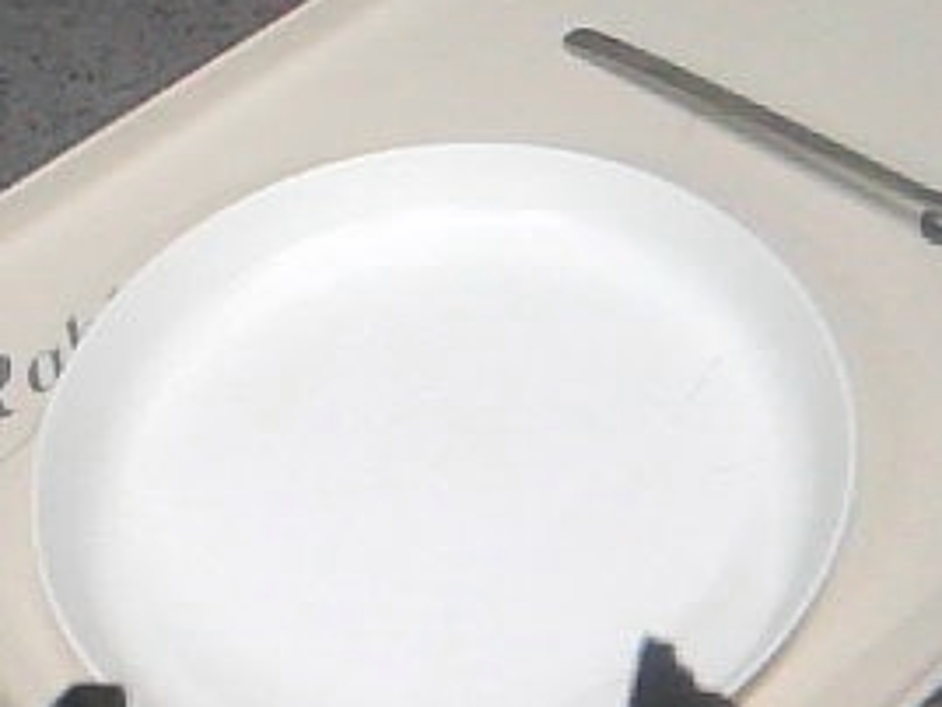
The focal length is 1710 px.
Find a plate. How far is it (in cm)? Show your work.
Pixel: (449, 421)
Edge pixels: (36, 477), (852, 477)
Size in pixels = 852 − 36 = 816 px
Physical size ≈ 18.2 cm
Depth = focal length × physical size / size in pixels = 1710 × 18.2 / 816 = 38.1 cm
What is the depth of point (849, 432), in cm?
37.2
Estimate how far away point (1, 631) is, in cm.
38.8
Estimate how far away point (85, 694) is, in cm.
11.5
